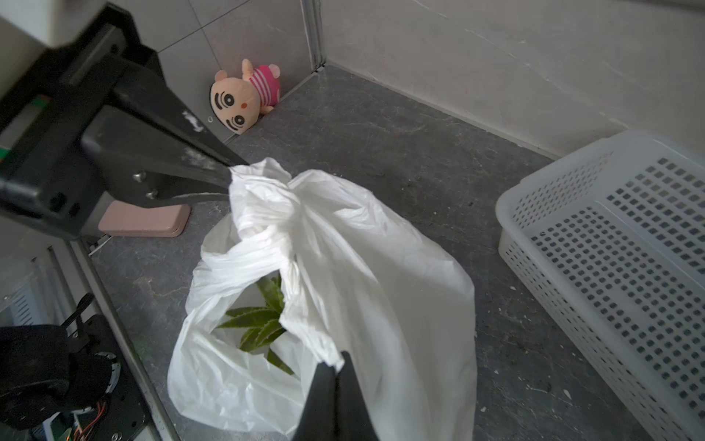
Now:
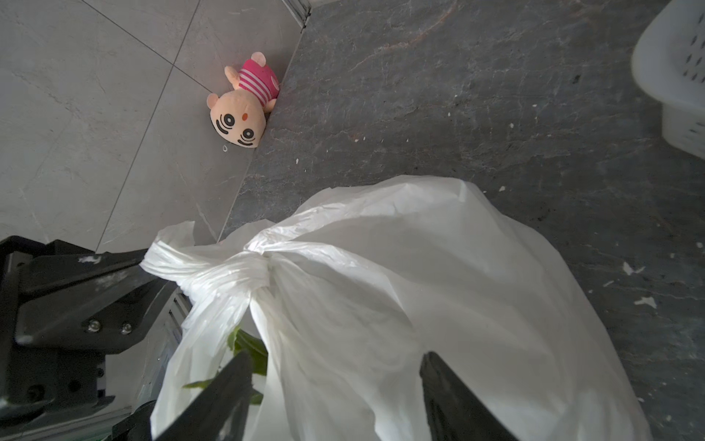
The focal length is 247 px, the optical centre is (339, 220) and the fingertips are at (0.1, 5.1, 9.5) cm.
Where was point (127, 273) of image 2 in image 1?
[214, 167]
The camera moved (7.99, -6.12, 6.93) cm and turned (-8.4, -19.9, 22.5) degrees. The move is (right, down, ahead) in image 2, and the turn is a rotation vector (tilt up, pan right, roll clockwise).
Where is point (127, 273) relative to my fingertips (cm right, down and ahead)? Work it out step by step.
In image 1: (214, 167)
Lens distortion: small
With the camera's turn undone = (214, 167) rotated by (8.4, 19.9, -22.5) degrees = (289, 169)
Disparity in x = 289 - 127 = 162 px
Pixels from centre = 289 - 339 = -50 px
Depth = (focal length * move right - pixels from centre * move ahead) / disparity = (247 * 7.99 - (-50) * 6.93) / 162 = (1973.53 - (-346.5)) / 162 = 2320.03 / 162 = 14.3 cm
Right of the camera ~ -12.3 cm
Down from the camera ~ 2.9 cm
Offset = (right, down, depth) - fingertips = (-12.3, 2.9, 14.3) - (0.1, 5.1, 9.5) = (-12.4, -2.2, 4.8) cm
Would the fingertips close on that exact spot? no
